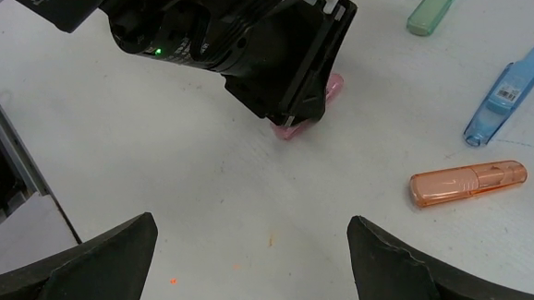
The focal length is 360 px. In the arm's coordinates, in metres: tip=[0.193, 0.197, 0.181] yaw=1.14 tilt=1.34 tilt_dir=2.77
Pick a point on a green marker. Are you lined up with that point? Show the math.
Green marker: at (423, 21)
Where the gripper would land if lowered straight down: (313, 288)
Offset right in the picture ≈ 0.123 m
Offset up in the picture ≈ 0.243 m
Picture right, in the arm's axes = (cos(yaw), sin(yaw)) = (cos(1.14), sin(1.14)) = (0.418, 0.909)
Picture up, in the arm's axes = (-sin(yaw), cos(yaw)) = (-0.909, 0.418)
Move = offset right × picture right + offset up × picture up = 0.123 × (0.418, 0.909) + 0.243 × (-0.909, 0.418) = (-0.169, 0.213) m
Goal = tip + move = (0.193, 0.197) + (-0.169, 0.213) = (0.024, 0.410) m
Length of the move = √((-0.169)² + 0.213²) = 0.272 m
Lined up (within 0.02 m)? 0.272 ≥ 0.02, so no
